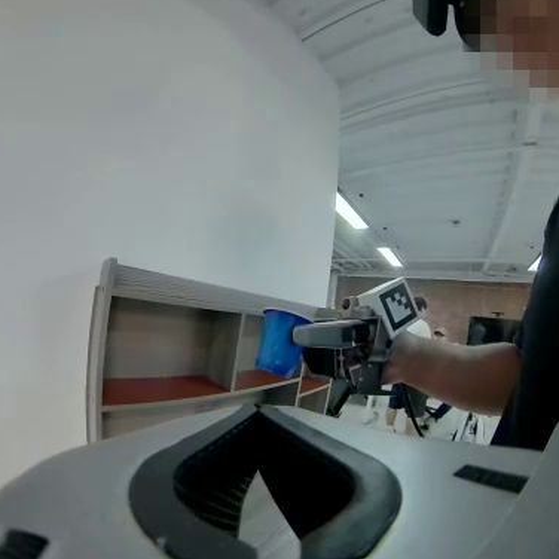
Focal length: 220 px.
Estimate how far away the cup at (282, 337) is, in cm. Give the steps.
Real span ≈ 8.1 cm
Endpoints: (275, 374), (288, 310)
Apparent span = √((288 - 275)² + (374 - 310)²) = 65 px
Depth = focal length · real span / apparent span = 220 · 8.1 / 65 = 27.4 cm
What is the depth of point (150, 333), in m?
0.528
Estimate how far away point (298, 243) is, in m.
0.913
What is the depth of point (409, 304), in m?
0.270
